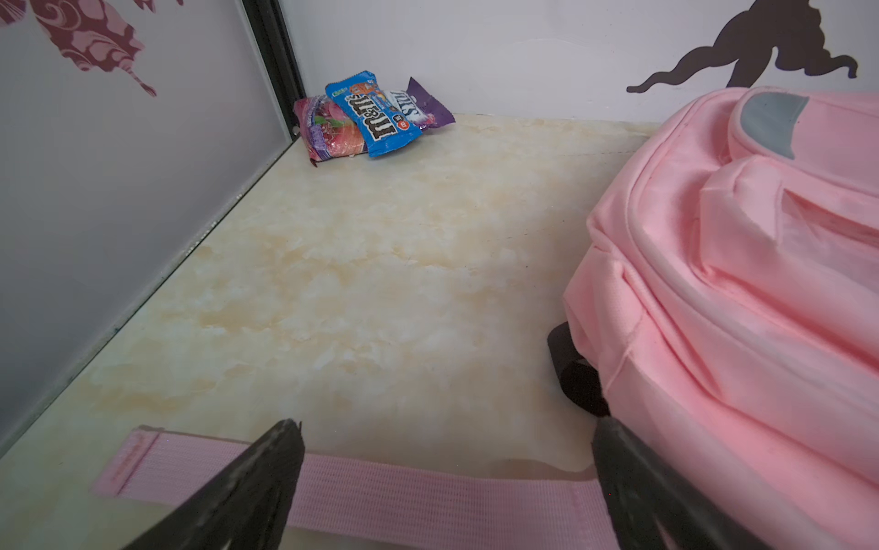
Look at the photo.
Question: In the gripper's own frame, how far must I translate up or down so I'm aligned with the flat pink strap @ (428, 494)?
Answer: Go 2.3 in down.

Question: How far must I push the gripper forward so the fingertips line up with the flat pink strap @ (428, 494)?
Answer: 0.7 in from the fingertips.

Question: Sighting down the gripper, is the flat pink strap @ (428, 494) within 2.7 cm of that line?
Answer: no

